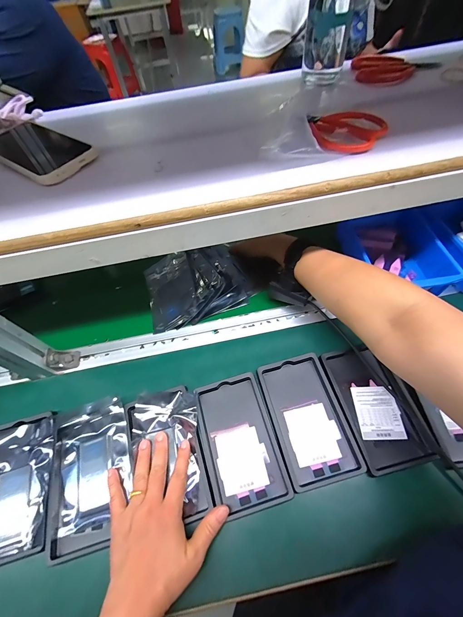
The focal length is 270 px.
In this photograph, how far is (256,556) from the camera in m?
0.299

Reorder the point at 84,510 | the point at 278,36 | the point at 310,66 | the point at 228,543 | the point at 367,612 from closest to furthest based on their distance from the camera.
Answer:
1. the point at 367,612
2. the point at 228,543
3. the point at 84,510
4. the point at 310,66
5. the point at 278,36

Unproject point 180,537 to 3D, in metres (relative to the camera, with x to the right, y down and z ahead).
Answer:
(-0.054, 0.242, 0.287)

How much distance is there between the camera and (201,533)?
294 millimetres

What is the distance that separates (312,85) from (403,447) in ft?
1.726

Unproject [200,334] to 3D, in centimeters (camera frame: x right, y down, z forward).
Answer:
(-5.3, 4.4, 46.1)

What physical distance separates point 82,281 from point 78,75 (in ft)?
2.162

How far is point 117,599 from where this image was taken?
24.9 cm

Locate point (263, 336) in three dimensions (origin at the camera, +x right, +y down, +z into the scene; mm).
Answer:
(54, 47, 450)

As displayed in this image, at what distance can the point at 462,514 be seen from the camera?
31.0 centimetres

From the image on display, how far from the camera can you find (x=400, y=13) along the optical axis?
86.3 cm

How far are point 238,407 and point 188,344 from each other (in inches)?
5.25

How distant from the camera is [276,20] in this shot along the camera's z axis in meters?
0.728

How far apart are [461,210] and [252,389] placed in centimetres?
45.6

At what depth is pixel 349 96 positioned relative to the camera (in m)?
0.414

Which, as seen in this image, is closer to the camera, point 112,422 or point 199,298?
point 112,422

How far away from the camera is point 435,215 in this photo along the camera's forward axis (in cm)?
46.2

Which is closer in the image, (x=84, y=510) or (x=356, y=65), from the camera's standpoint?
(x=84, y=510)

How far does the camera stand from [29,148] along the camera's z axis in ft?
1.598

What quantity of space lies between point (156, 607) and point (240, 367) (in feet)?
0.879

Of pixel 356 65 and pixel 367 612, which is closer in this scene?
pixel 367 612

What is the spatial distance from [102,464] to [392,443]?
14.81 inches

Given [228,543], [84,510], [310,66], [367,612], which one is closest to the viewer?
[367,612]
